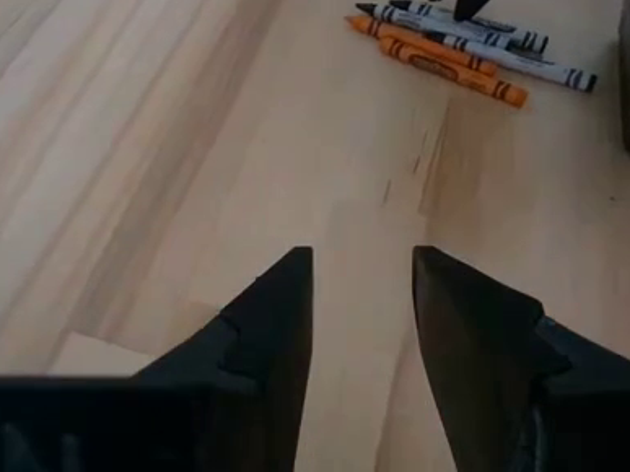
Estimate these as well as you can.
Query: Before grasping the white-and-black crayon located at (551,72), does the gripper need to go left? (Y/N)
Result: N
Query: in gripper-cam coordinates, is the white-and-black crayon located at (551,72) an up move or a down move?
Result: up
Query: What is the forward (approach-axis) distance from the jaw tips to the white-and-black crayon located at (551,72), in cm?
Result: 18.1
